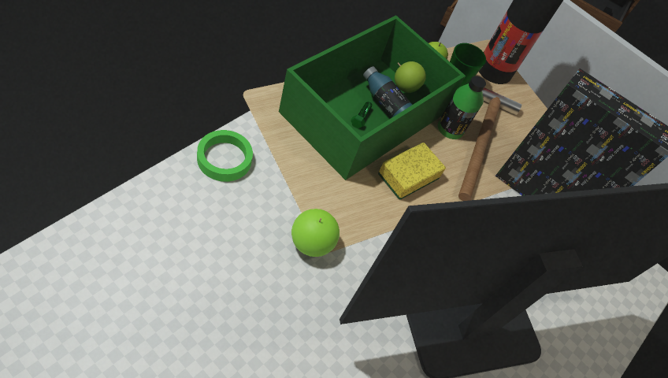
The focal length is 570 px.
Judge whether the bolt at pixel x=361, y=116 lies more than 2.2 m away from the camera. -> no
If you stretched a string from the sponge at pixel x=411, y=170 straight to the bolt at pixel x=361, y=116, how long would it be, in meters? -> 0.161
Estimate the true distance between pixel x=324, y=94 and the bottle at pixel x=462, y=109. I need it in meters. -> 0.283
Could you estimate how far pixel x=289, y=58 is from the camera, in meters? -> 2.150
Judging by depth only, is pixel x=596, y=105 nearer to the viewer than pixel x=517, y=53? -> yes
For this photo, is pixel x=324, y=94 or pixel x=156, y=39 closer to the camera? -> pixel x=324, y=94
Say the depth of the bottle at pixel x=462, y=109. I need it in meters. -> 1.121
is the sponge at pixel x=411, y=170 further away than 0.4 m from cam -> yes
